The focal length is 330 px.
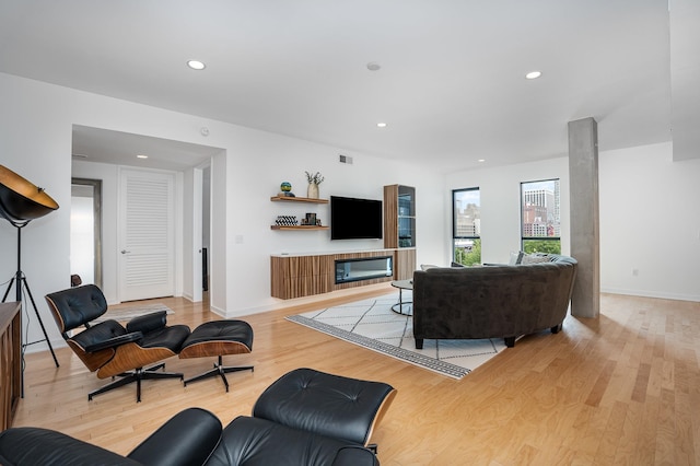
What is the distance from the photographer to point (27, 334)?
3320mm

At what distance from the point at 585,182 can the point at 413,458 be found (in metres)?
4.30

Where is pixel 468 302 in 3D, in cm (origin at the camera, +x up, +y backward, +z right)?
(-67, -318, 114)

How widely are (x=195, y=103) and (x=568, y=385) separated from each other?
15.2 feet

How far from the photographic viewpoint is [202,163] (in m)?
5.52

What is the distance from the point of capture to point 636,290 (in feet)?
19.5

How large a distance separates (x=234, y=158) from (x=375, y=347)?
10.6ft

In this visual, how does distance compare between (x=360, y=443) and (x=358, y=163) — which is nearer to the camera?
(x=360, y=443)

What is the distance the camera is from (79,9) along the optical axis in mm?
2266

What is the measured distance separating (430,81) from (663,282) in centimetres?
564

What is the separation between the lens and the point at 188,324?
436cm

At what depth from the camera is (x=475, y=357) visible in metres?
3.13

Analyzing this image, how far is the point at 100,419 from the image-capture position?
216cm

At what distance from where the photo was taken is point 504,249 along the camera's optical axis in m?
7.52

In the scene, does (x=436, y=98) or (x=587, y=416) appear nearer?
(x=587, y=416)

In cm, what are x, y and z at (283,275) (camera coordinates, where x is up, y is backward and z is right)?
(-61, -482, -96)

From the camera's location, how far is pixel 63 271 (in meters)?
3.50

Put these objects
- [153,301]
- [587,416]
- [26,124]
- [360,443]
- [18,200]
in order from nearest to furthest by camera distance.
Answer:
[360,443], [587,416], [18,200], [26,124], [153,301]

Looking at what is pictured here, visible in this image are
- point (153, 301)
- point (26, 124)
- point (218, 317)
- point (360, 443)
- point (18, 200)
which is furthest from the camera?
point (153, 301)

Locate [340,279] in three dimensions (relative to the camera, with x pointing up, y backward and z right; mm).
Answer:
(-780, -5566, -156)

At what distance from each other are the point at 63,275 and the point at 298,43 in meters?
3.37

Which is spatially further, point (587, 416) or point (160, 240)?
point (160, 240)

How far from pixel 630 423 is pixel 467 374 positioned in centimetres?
104
